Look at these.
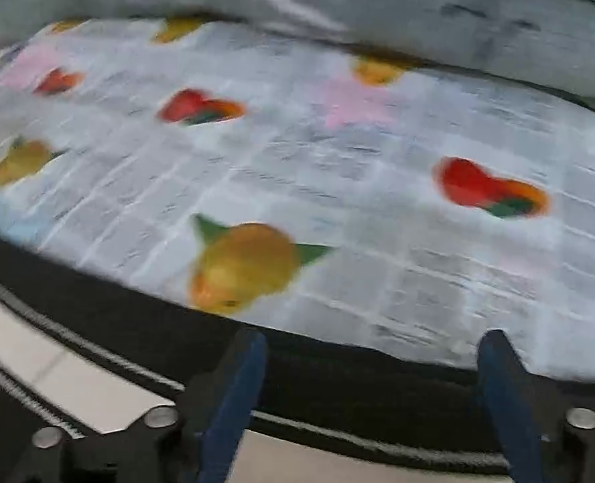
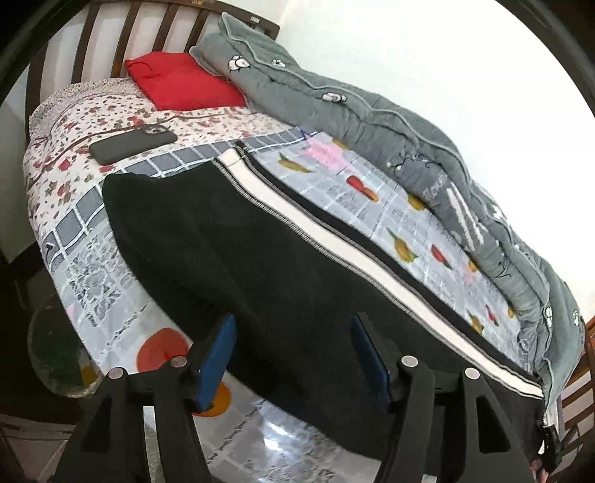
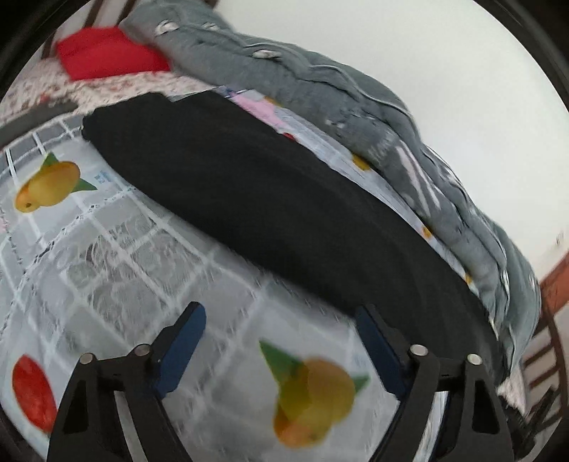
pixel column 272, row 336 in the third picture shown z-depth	12.9 cm.
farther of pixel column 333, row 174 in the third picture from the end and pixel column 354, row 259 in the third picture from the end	Pixel column 333, row 174 in the third picture from the end.
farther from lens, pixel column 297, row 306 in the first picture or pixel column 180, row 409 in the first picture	Pixel column 297, row 306 in the first picture.
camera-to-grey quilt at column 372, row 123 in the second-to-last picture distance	52.1 cm.
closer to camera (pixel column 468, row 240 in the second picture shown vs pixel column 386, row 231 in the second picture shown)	Pixel column 386, row 231 in the second picture shown.
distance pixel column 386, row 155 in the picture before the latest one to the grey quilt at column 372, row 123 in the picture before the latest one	10.4 cm.
